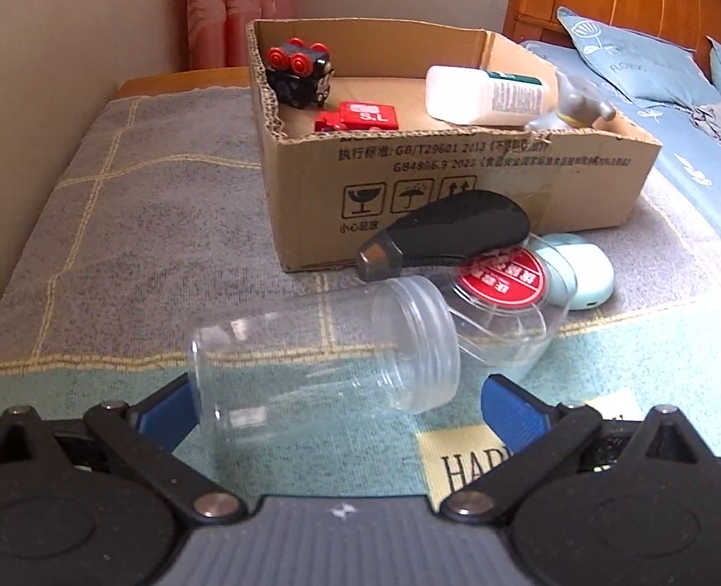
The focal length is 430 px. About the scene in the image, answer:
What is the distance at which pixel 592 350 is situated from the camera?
0.683 feet

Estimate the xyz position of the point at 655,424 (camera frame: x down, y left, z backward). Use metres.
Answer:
(0.031, -0.068, -0.079)

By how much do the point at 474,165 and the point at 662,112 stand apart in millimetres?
1115

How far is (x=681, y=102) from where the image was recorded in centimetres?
95.2

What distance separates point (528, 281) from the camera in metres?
0.180

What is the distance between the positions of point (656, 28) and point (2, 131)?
6.018 ft

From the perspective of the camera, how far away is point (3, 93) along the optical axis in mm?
181

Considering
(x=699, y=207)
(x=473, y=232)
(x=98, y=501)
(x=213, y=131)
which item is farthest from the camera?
(x=699, y=207)

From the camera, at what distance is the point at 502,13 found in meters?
1.219

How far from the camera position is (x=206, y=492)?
0.209 ft

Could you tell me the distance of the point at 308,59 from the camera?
0.909 feet

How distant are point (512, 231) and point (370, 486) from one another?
12.3 centimetres

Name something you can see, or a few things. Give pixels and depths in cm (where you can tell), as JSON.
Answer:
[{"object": "red label", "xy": [502, 281], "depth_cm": 17.8}, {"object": "red toy", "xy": [360, 116], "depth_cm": 25.0}, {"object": "cardboard box", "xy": [463, 182], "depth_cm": 20.5}, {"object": "white bottle", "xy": [488, 96], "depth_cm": 28.2}, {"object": "mint green case", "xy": [580, 272]}, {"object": "clear plastic jar", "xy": [326, 350]}]

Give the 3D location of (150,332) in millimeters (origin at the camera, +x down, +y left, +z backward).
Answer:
(19, 99, -188)

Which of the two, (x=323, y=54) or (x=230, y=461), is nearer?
(x=230, y=461)

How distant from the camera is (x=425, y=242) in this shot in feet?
0.560

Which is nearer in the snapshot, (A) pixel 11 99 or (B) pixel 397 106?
(A) pixel 11 99

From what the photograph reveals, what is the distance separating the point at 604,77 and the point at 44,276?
4.293 ft
